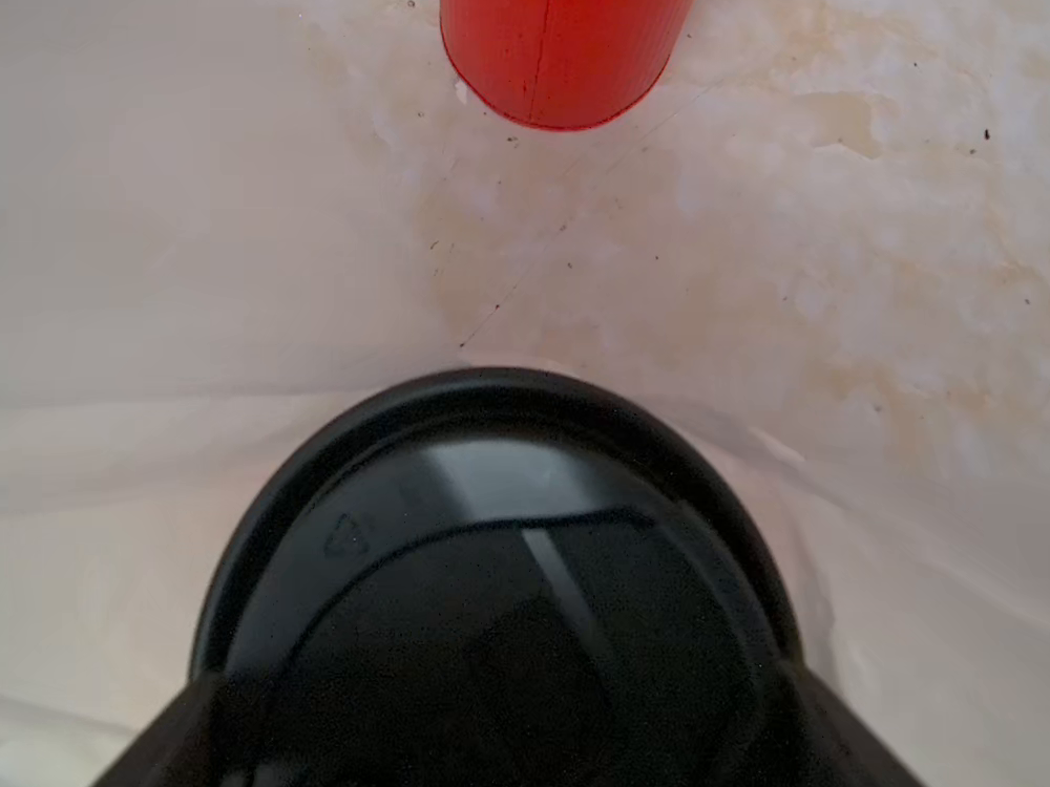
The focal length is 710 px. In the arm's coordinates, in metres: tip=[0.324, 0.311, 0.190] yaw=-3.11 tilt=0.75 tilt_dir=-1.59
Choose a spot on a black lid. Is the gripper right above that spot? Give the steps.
Black lid: pixel (496, 625)
Going straight down, the gripper lands at: (489, 724)
Offset right in the picture ≈ 0.000 m
Offset up in the picture ≈ 0.011 m
Picture right, in the arm's axes = (cos(yaw), sin(yaw)) = (cos(-3.11), sin(-3.11)) = (-1.000, -0.032)
Picture up, in the arm's axes = (-sin(yaw), cos(yaw)) = (0.032, -1.000)
Move = offset right × picture right + offset up × picture up = 0.000 × (-1.000, -0.032) + 0.011 × (0.032, -1.000) = (0.000, -0.011) m
New position = tip + move = (0.324, 0.311) + (0.000, -0.011) = (0.324, 0.300) m
Length of the move = √(0.000² + (-0.011)²) = 0.011 m
Lined up (within 0.02 m)? 0.011 < 0.02, so yes
